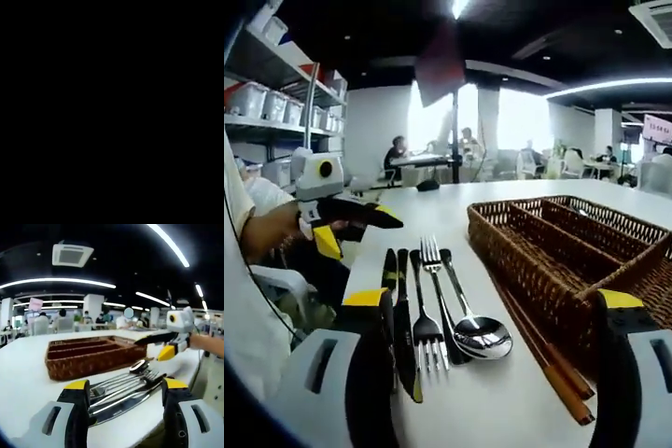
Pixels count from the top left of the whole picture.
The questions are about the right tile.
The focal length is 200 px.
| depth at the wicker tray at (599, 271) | 6.4 inches |
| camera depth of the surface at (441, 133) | 39.5 inches |
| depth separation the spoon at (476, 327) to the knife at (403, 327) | 1.0 inches |
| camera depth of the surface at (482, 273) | 9.4 inches |
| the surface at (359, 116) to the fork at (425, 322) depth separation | 133.6 inches |
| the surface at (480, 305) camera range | 7.4 inches |
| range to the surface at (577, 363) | 3.8 inches |
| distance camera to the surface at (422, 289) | 8.6 inches |
